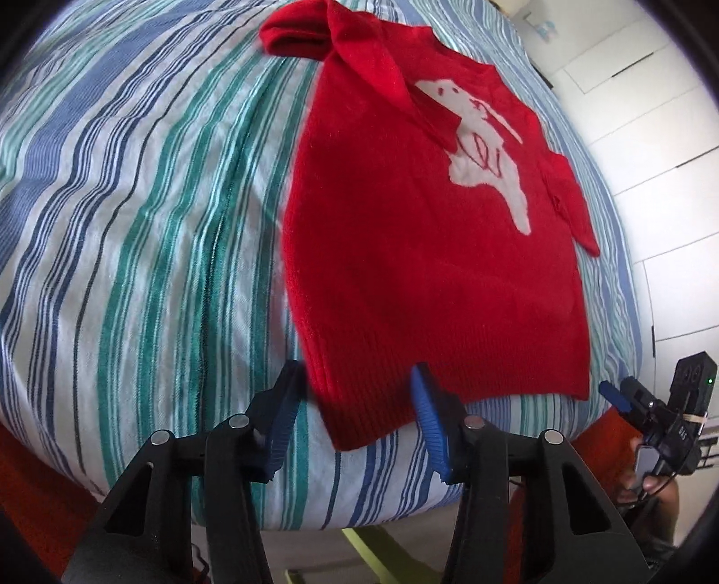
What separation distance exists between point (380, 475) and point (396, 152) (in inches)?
7.69

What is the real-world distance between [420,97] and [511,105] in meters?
0.26

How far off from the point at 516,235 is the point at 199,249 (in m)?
0.24

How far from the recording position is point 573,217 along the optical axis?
30.9cm

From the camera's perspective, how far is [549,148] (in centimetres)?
35.1

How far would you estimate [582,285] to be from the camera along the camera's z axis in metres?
0.30

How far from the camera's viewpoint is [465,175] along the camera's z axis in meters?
0.20

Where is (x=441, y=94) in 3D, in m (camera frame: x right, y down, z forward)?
(0.093, -0.225, 0.233)

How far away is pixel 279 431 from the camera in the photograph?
79 mm

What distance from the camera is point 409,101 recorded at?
0.574 ft

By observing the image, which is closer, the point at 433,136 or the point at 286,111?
the point at 286,111

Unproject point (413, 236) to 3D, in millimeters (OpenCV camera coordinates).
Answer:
(34, -38, 159)

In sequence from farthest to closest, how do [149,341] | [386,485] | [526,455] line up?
[386,485], [149,341], [526,455]

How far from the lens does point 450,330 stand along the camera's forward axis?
154 mm

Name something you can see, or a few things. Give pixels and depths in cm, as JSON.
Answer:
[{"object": "small red knit sweater", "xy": [418, 233], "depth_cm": 16.2}]

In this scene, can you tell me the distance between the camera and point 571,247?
0.933ft

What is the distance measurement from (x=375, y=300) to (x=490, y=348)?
0.09 meters

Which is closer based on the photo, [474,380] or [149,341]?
[149,341]
